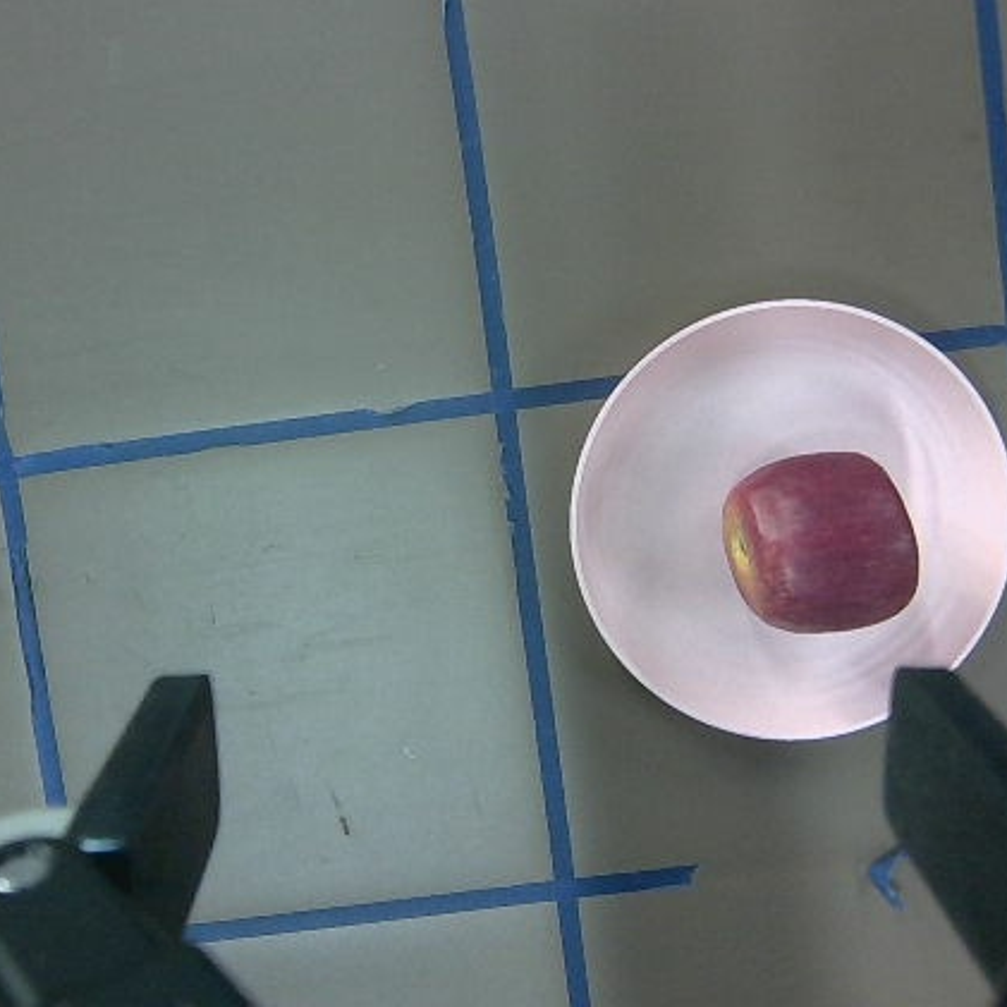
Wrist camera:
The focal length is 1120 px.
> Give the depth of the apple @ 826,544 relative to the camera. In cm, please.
44.4
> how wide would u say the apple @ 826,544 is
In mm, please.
77
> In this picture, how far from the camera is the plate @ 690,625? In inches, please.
20.4
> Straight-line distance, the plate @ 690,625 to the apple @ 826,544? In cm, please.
9.6
